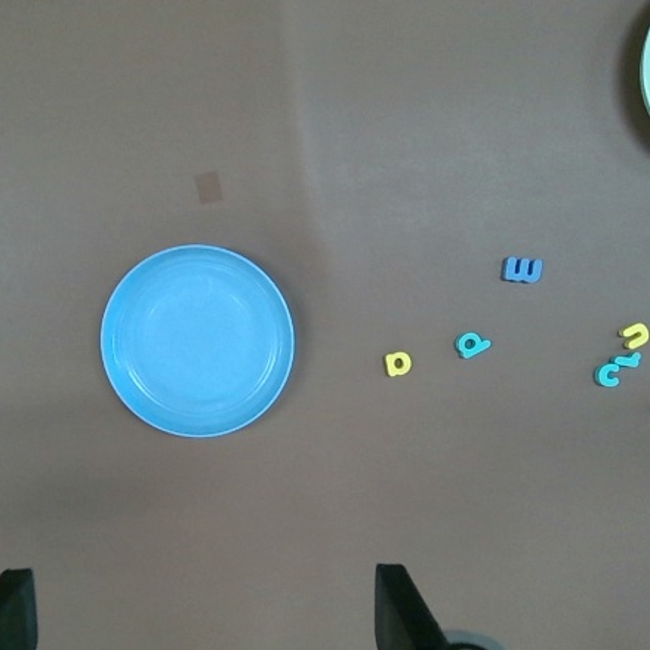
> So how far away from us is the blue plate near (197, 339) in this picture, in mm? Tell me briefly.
From where the picture was taken, the blue plate near (197, 339) is about 606mm away.
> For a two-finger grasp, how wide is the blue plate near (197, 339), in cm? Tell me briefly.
The blue plate near (197, 339) measures 19.8cm across.
